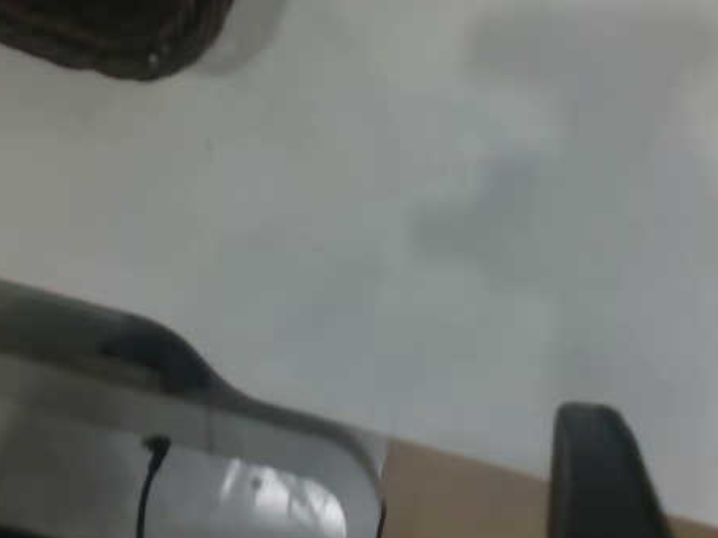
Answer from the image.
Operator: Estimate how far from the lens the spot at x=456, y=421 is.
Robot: 45.6cm.
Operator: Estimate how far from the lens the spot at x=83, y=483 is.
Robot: 81.3cm.
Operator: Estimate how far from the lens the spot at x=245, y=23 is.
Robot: 42.3cm.
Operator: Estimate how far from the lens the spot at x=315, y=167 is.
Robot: 43.5cm.
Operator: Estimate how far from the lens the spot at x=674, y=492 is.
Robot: 45.6cm.
